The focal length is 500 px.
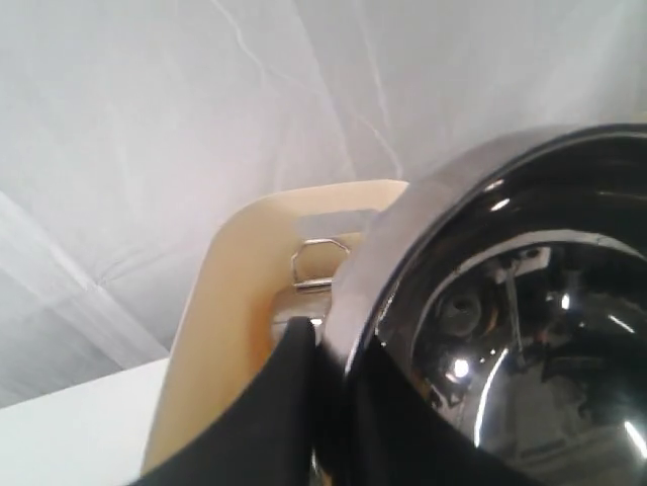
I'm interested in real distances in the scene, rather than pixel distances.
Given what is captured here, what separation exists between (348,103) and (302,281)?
0.159 meters

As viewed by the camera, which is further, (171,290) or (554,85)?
(171,290)

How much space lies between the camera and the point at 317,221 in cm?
41.7

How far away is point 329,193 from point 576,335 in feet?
0.842

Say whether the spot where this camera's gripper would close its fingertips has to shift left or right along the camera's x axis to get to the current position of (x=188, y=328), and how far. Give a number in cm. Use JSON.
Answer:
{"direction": "left", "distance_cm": 8.8}

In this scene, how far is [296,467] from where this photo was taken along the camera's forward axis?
6.2cm

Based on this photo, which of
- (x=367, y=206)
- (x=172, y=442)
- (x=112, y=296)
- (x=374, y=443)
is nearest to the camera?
(x=374, y=443)

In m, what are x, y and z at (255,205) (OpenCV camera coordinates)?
(-0.052, -0.012, 0.389)

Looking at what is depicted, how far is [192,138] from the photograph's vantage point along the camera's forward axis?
0.417 m

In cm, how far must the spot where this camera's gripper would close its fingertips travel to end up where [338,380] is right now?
3.3

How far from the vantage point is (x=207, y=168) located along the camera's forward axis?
0.438 meters

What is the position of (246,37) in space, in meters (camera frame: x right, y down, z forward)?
(-0.056, -0.136, 0.372)

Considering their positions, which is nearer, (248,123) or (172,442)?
(172,442)

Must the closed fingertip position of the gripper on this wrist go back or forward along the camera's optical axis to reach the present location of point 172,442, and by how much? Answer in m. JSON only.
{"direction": "forward", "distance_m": 0.162}

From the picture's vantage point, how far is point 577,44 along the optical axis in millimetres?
418

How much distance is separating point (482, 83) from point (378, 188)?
0.149m

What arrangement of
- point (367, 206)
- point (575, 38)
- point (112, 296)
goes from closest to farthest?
point (367, 206) → point (575, 38) → point (112, 296)

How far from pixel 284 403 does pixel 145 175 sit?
39.0cm

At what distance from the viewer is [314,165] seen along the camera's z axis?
0.458m

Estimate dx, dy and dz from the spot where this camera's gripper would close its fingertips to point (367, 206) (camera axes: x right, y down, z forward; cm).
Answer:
(3.3, -4.3, 25.4)

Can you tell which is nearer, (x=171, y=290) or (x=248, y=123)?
(x=248, y=123)

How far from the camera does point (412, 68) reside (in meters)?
0.413

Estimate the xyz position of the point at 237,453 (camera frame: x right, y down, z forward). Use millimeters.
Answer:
(-11, 30, 65)

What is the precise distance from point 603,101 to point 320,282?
1.001 feet

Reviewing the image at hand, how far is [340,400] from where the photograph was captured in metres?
0.083

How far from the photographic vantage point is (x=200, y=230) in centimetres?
48.3
